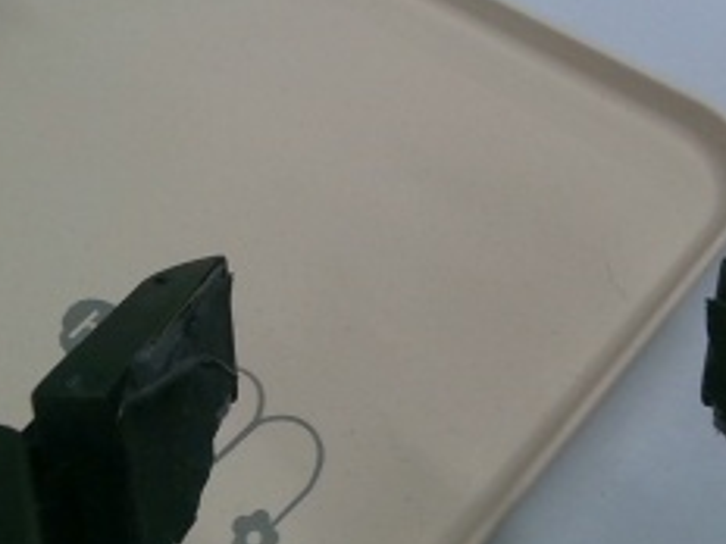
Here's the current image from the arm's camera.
camera range to the spot at pixel x=549, y=514 (centimeters): 16.0
depth at the spot at pixel x=702, y=132 (centimeters): 21.7
the spot at pixel x=555, y=254 observed depth (centimeters): 20.0
distance between the spot at pixel x=327, y=536 and the spot at pixel x=549, y=514 (centimeters): 5.3
the spot at pixel x=242, y=523 observed depth (centimeters): 16.5
